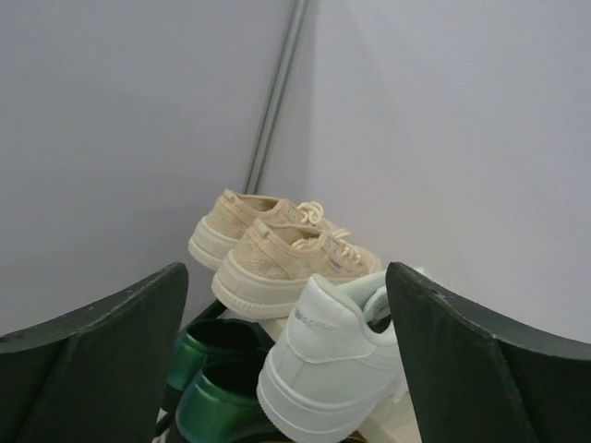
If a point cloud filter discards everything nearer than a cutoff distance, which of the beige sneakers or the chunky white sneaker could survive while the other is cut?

the beige sneakers

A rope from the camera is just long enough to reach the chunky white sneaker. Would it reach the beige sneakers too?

no

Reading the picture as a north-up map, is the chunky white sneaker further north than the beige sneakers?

no

